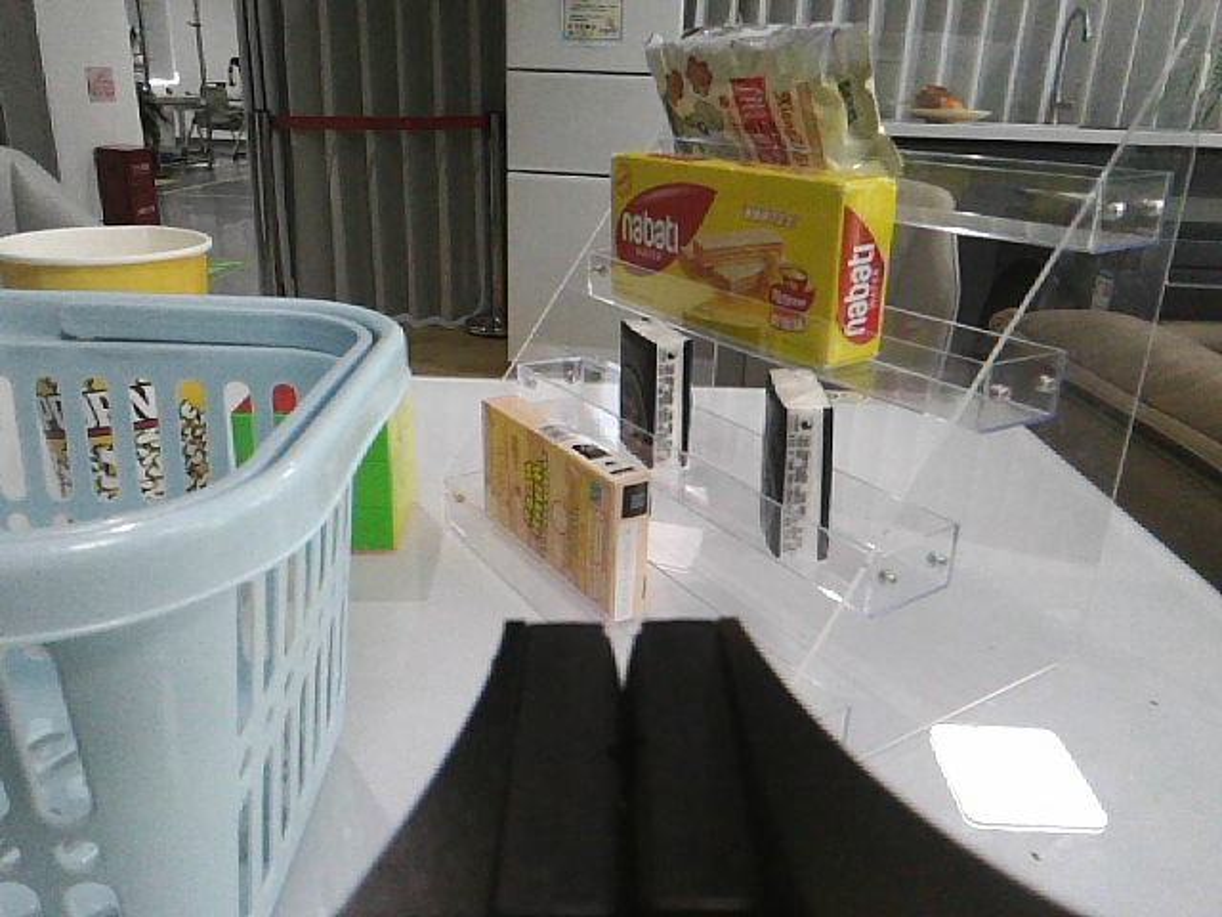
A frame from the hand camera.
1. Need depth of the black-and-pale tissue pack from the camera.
approx. 40.9 cm
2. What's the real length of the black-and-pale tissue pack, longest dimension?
approx. 8.2 cm
